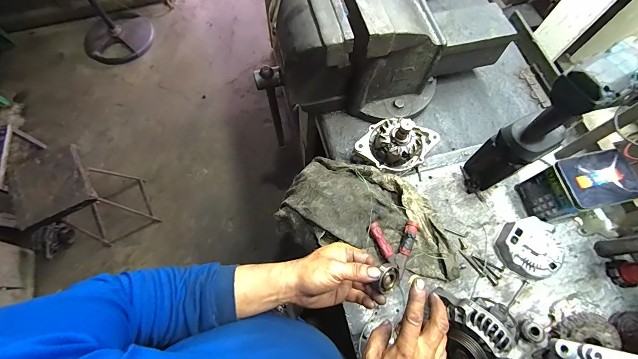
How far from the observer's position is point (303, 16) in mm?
507

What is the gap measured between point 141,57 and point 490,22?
194.3 centimetres

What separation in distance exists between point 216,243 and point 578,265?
132.8cm

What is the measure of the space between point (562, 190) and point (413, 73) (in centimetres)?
36.0

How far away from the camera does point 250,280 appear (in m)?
0.39

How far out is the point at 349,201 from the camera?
1.891 ft

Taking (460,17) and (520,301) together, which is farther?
(460,17)

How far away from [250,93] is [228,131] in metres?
0.26

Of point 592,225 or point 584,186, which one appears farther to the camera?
point 592,225

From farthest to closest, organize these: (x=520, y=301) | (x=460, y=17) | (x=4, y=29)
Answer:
(x=4, y=29)
(x=460, y=17)
(x=520, y=301)

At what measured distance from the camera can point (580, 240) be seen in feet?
1.94

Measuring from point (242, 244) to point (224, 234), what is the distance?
120 millimetres

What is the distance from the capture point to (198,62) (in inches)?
70.32

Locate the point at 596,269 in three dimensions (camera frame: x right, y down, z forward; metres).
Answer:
(0.546, 0.177, 0.575)

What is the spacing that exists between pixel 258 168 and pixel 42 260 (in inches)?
41.89

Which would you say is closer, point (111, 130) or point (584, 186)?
point (584, 186)

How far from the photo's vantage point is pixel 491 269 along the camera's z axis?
57.5 centimetres

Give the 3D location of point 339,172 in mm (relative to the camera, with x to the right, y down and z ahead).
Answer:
(45, -16, 647)

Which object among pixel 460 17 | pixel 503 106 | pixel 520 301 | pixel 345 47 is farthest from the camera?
pixel 503 106

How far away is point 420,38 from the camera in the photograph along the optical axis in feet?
1.74

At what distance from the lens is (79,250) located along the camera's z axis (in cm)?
137.7

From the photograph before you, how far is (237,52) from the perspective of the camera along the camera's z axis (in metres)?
1.82

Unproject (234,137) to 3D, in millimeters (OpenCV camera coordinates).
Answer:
(-481, -238, 1661)
